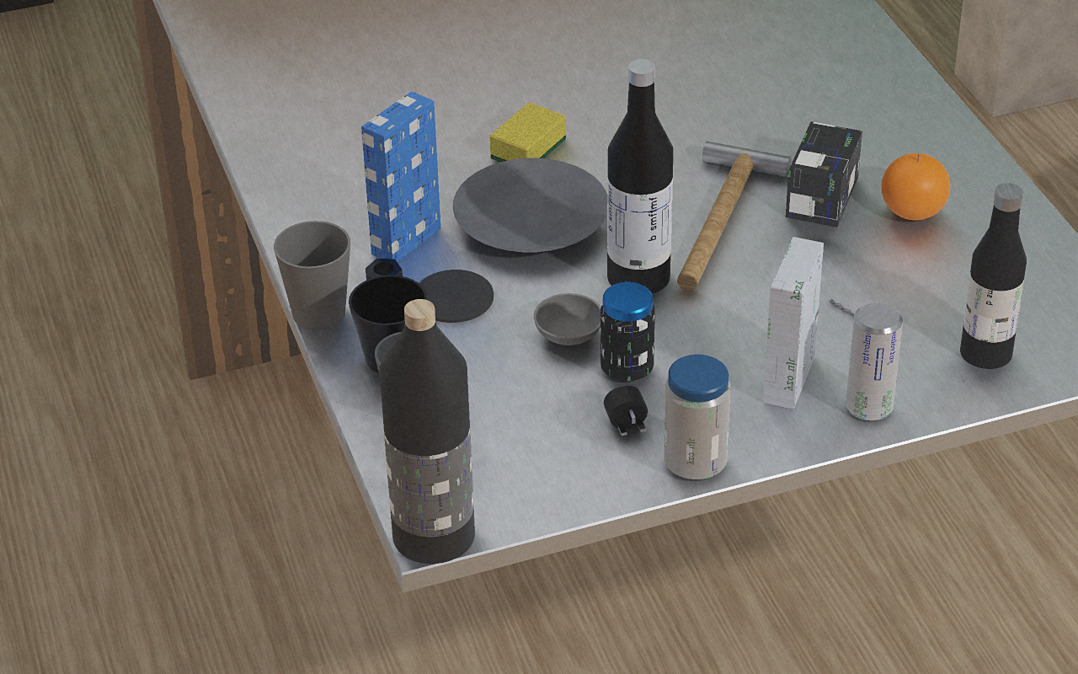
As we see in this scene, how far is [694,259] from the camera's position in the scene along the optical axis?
279.5 cm

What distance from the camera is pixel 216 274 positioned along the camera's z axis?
12.709 feet

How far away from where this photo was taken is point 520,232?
2.876 m

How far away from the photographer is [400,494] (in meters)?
2.400

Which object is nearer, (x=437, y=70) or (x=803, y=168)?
(x=803, y=168)

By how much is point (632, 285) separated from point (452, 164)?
450 millimetres

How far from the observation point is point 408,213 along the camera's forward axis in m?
2.818

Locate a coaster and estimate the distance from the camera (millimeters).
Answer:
(458,295), 2783 millimeters

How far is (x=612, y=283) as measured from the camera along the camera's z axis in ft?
9.166

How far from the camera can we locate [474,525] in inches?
97.48

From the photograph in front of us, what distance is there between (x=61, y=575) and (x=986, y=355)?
1636mm

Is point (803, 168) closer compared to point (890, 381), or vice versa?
point (890, 381)

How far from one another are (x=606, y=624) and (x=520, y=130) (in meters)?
0.909

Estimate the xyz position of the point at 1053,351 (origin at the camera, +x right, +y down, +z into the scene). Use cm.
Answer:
(59.5, 1.7, 269.4)

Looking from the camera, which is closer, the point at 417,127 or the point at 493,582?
the point at 417,127

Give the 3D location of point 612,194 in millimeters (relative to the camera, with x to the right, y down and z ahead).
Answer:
(86, -166, 2708)

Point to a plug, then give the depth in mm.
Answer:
(626, 409), 2582 mm

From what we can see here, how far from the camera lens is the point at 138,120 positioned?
4.591 meters

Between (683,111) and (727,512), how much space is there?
34.61 inches
